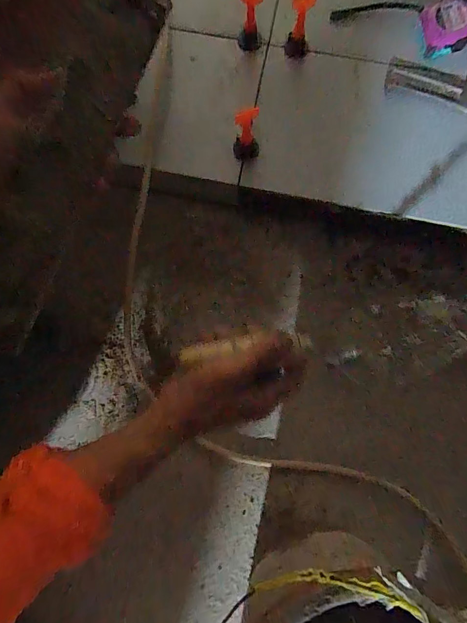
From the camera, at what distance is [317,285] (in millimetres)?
490

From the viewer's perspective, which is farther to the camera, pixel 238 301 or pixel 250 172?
pixel 238 301

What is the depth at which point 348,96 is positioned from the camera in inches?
16.88

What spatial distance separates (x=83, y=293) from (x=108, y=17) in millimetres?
341

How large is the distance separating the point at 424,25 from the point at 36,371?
723 mm

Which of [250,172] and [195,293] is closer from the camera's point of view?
[250,172]

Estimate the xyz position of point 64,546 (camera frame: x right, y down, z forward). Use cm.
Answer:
(-11.3, 15.5, 23.8)

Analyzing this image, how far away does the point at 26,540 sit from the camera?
0.23m

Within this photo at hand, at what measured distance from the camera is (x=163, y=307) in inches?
19.17

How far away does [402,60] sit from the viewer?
1.378 feet

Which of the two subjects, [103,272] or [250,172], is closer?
[250,172]

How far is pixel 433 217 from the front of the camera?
0.41m

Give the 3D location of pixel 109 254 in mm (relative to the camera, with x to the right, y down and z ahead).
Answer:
(-180, -86, 473)

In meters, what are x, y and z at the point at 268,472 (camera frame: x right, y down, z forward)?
(0.047, 0.207, 0.453)

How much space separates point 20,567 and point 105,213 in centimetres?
36.7

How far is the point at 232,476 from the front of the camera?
0.45 m

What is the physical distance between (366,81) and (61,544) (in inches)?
23.45

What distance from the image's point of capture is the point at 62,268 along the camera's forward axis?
46.5 cm

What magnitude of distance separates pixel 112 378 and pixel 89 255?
0.581 feet

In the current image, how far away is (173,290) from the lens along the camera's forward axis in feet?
1.60

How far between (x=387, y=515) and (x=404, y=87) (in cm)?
57.1
